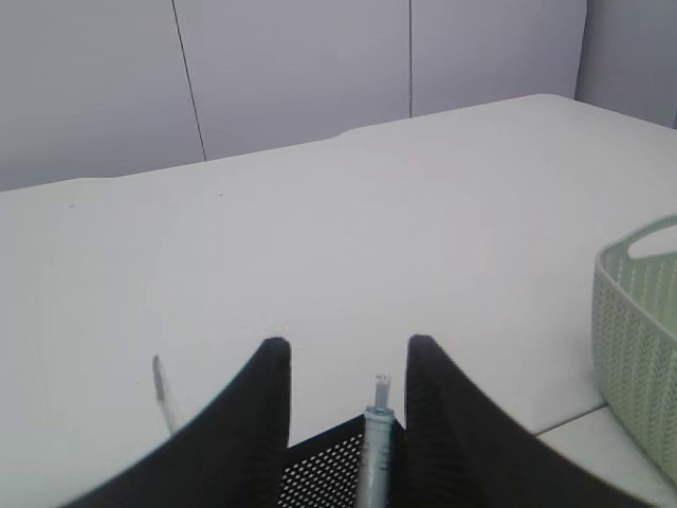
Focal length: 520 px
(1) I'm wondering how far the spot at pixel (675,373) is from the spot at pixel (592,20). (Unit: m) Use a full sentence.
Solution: The Euclidean distance from the spot at pixel (592,20) to the spot at pixel (675,373) measures 0.952 m.
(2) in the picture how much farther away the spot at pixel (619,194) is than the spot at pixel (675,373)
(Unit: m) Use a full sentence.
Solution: Subtracting the depth of the spot at pixel (675,373) from that of the spot at pixel (619,194) gives 0.328 m.
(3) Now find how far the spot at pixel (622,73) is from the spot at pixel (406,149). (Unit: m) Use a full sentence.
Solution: As the crow flies, the spot at pixel (406,149) to the spot at pixel (622,73) is 0.535 m.
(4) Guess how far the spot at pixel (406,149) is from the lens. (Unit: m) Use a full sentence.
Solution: From the viewpoint of this photo, the spot at pixel (406,149) is 0.736 m away.
